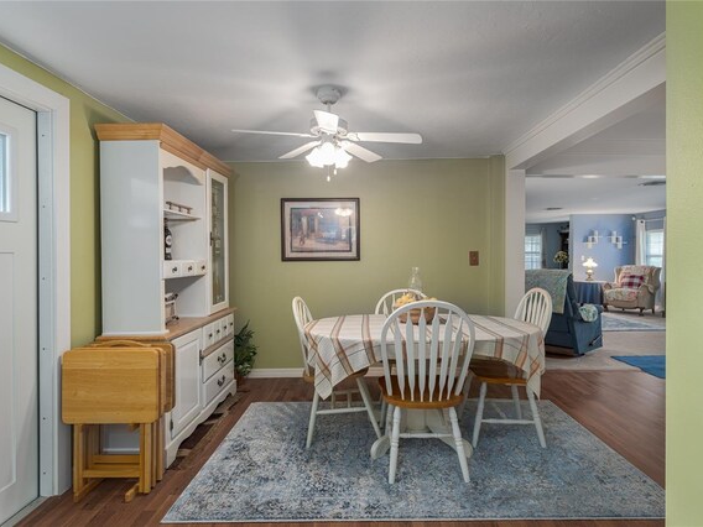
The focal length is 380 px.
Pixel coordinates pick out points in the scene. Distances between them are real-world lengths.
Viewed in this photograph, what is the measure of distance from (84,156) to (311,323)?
1.64m

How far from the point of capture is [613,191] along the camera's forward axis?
5.86m

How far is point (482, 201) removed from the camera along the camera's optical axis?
3.74 meters

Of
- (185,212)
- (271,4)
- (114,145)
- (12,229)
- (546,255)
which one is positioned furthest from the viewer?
(546,255)

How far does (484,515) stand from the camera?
1.71 metres

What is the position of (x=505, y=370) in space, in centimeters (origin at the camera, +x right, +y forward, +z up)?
(100, 242, -69)

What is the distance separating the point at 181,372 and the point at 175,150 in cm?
140

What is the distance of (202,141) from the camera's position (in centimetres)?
329

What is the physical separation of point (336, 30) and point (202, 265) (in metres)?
1.93

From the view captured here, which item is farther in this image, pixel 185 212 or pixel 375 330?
pixel 185 212

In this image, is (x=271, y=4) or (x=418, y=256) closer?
(x=271, y=4)

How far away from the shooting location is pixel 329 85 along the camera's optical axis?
84.0 inches

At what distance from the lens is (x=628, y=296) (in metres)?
7.34

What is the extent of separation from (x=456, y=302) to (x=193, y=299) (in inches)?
94.0

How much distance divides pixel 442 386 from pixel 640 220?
8.93m

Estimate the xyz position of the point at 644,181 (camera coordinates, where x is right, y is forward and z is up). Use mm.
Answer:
(4034, 5066, 1133)

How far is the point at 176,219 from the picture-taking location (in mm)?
2922

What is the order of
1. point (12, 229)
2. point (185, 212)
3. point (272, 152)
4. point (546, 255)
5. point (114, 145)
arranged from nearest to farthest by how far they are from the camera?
point (12, 229) < point (114, 145) < point (185, 212) < point (272, 152) < point (546, 255)

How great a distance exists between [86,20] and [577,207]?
8498 millimetres

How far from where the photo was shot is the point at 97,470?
2.04 metres

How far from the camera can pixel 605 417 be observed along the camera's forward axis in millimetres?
2706

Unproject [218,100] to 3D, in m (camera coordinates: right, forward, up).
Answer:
(-0.82, 2.42, 1.01)

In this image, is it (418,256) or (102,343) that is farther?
(418,256)
